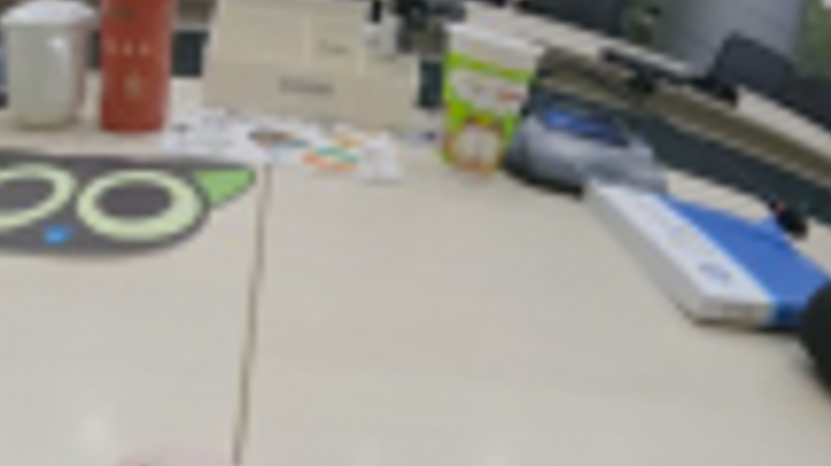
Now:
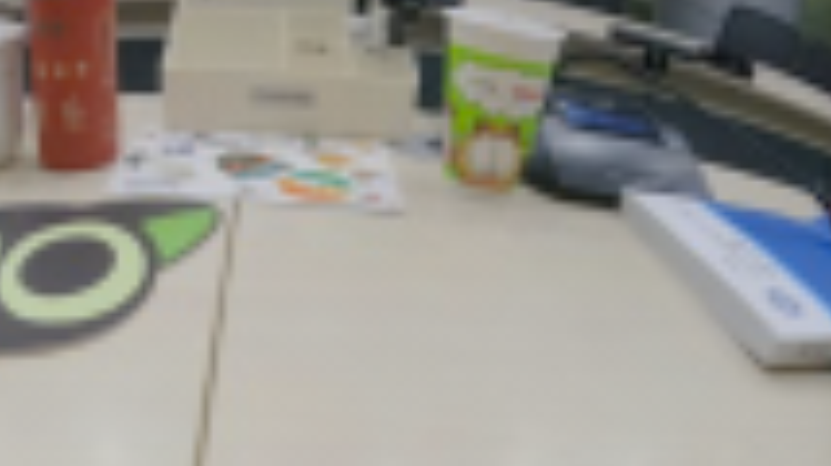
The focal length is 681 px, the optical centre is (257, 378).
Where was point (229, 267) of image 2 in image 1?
[264, 213]
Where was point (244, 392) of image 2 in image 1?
[281, 294]
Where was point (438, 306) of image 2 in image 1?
[428, 252]
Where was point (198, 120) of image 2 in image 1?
[233, 101]
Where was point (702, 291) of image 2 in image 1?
[647, 262]
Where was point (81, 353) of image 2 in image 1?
[151, 262]
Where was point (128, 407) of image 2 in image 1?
[194, 298]
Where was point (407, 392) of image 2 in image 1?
[403, 304]
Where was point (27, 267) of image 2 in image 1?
[101, 199]
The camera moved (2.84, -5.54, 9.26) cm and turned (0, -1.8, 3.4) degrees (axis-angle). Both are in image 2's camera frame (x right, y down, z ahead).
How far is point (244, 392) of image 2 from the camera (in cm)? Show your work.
Match in image 1: (281, 294)
Lens distortion: small
Without the rotation = (281, 294) rotated by (0, 1.8, -3.4) degrees = (297, 292)
Parallax in y = 292 − 392 = -100 px
Pixels from centre = 292 − 378 = -86 px
Depth = (focal length × move down − pixels from centre × move ahead) ÷ parallax = (681 × (-5.54) − (-86) × 9.26) ÷ (-100) = (-3772.74 − (-796.36)) ÷ (-100) = -2976.38 ÷ (-100) = 29.8 cm
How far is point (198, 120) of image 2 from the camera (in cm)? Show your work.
Match in image 1: (233, 101)
Lens distortion: too large to triangulate
Depth by eye ≈ 55.1 cm
